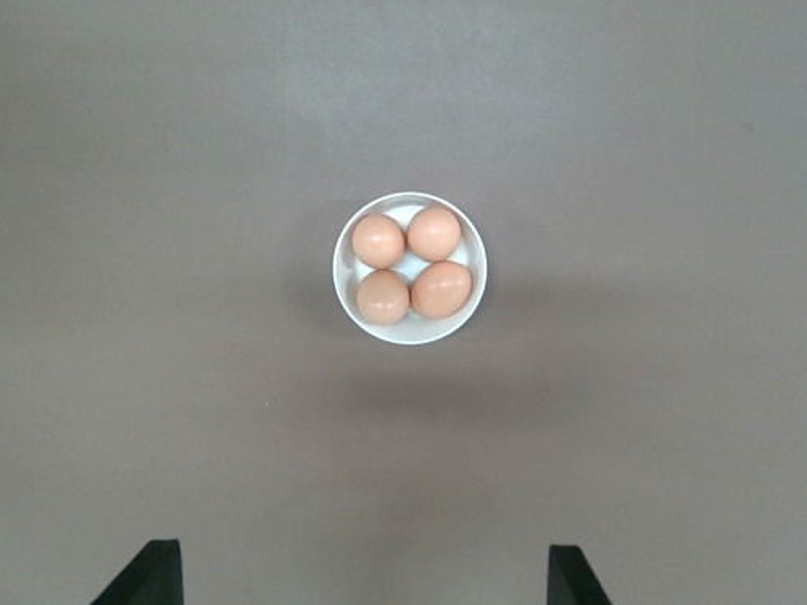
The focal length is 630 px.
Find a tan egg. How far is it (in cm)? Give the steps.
Location: (442, 288)
Endpoints: (411, 289), (471, 289)
Size in the image = 471 - 411 = 60 px
Real size ~ 4.7 cm
Distance from the camera = focal length * real size / size in the image = 630 * 4.7 / 60 = 49.4 cm
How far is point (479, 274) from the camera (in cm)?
49.3
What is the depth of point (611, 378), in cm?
55.0
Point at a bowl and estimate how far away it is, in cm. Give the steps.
Location: (416, 329)
Endpoints: (401, 192), (418, 344)
Size in the image = sqrt((418 - 401)**2 + (344 - 192)**2) = 153 px
Real size ~ 12.1 cm
Distance from the camera = focal length * real size / size in the image = 630 * 12.1 / 153 = 49.8 cm
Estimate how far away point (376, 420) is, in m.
0.567
